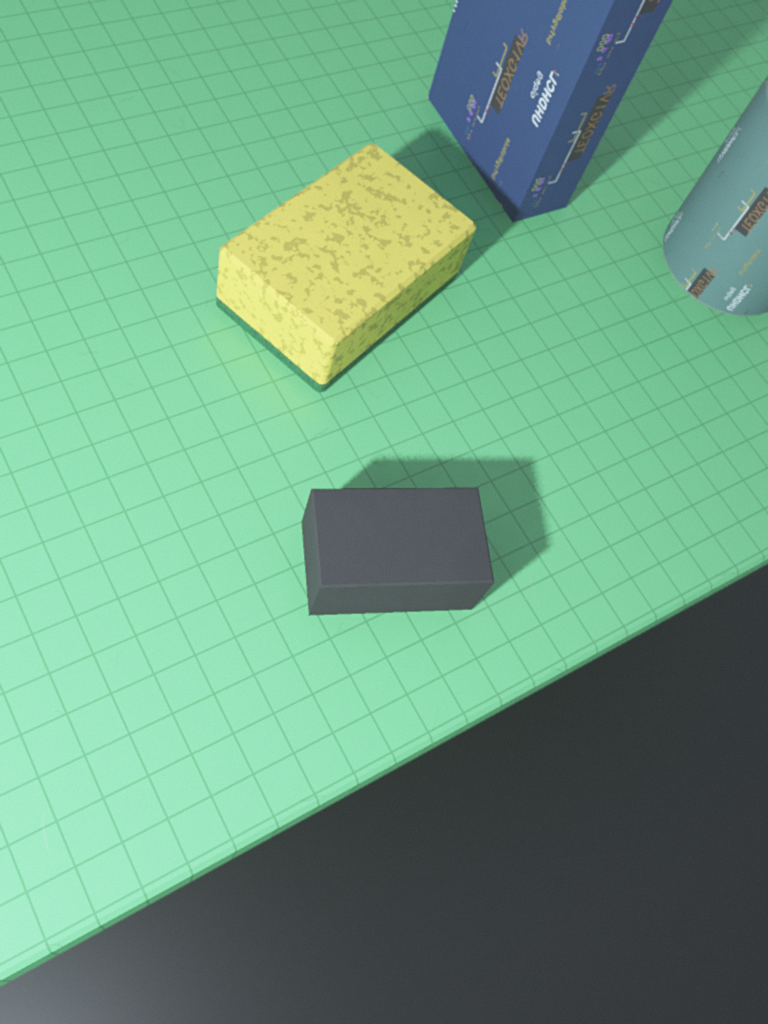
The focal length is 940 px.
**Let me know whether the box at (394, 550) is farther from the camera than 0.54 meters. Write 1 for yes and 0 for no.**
0

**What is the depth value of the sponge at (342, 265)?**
Approximately 0.414 meters.

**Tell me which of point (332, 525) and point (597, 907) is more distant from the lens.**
Point (597, 907).

